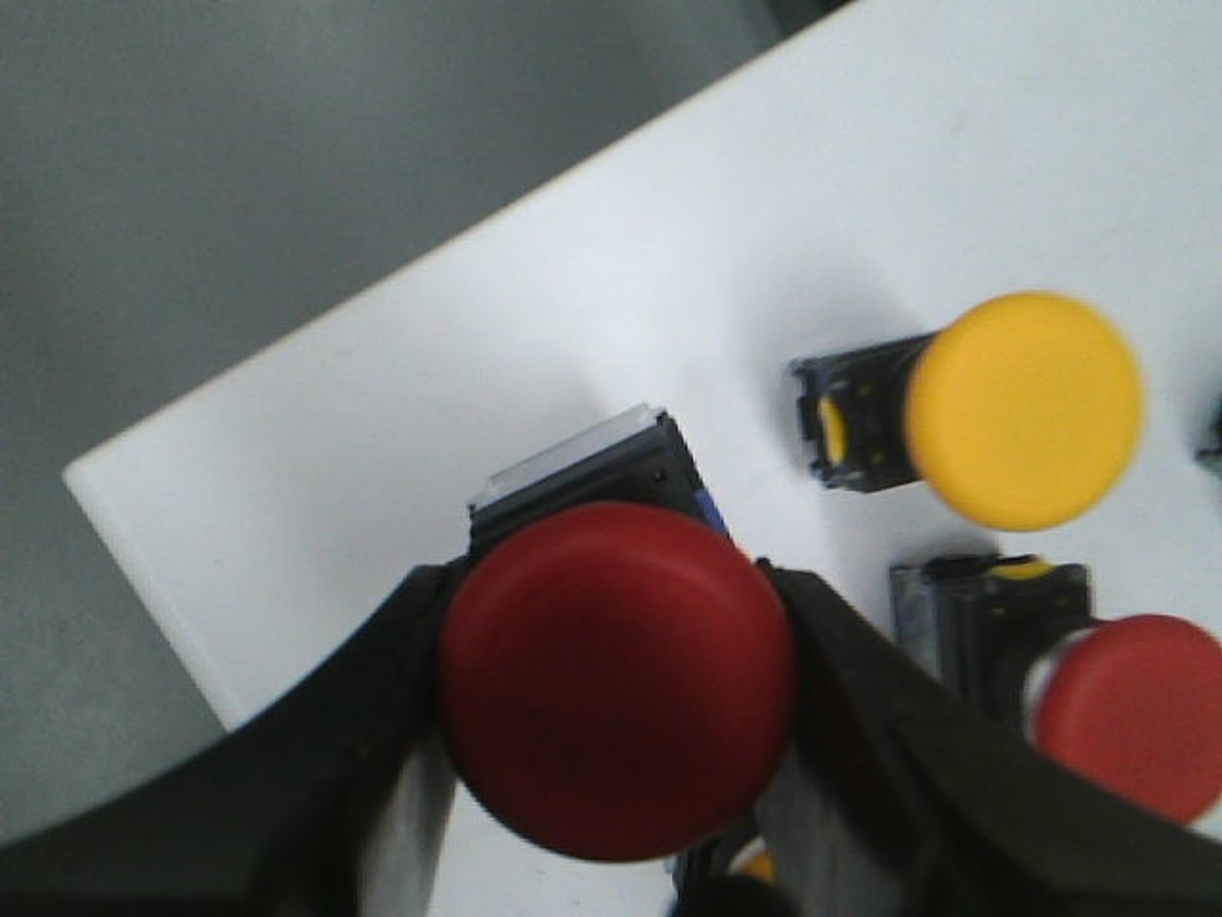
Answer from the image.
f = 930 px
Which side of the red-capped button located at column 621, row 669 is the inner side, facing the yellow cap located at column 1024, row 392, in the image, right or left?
right

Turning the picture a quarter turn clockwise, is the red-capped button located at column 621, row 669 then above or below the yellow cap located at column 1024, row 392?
above

